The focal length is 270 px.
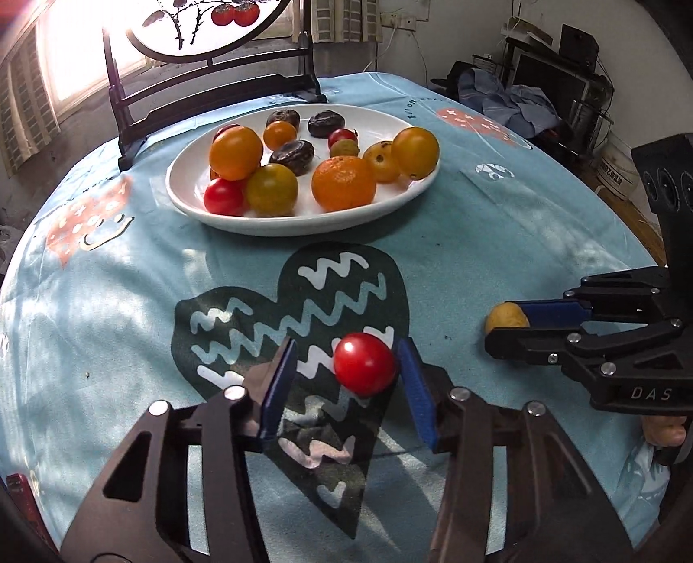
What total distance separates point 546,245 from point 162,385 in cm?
30.5

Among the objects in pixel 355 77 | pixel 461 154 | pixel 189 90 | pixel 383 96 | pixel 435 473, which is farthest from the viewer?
pixel 189 90

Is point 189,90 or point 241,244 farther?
point 189,90

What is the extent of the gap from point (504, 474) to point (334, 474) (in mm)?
87

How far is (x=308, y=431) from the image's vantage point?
11.0 cm

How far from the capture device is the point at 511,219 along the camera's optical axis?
207 millimetres

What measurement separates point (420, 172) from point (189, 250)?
0.592 feet

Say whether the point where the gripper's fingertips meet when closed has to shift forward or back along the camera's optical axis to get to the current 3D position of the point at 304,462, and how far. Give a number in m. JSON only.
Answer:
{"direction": "back", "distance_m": 0.030}

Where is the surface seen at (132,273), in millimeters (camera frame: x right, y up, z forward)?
(-168, 1, 159)

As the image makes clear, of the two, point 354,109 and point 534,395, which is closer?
point 534,395

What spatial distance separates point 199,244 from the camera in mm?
177

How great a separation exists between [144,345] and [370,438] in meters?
0.143

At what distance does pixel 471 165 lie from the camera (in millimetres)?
240

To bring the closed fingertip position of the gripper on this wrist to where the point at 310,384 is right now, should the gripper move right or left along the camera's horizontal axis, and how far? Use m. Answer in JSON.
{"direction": "left", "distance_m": 0.018}

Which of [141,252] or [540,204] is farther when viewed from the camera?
[540,204]

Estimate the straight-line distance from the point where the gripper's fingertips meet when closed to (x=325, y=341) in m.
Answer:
0.015

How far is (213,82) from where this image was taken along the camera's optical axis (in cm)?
70.9

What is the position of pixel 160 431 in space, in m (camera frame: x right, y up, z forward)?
(-0.053, -0.045, 0.052)

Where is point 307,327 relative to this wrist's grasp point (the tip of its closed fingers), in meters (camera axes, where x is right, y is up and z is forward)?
(-0.022, 0.005, 0.015)

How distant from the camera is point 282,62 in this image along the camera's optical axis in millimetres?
772

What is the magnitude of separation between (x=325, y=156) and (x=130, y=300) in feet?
0.730

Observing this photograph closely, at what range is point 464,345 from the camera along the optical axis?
0.454ft

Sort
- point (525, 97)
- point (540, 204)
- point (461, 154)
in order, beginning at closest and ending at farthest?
point (540, 204) < point (461, 154) < point (525, 97)

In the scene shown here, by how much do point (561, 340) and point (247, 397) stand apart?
0.132 metres

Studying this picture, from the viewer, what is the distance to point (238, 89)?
347 millimetres

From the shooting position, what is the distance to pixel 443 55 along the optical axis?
3.082 ft

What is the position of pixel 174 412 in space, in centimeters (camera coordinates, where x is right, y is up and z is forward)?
(-5.6, -4.5, 6.5)
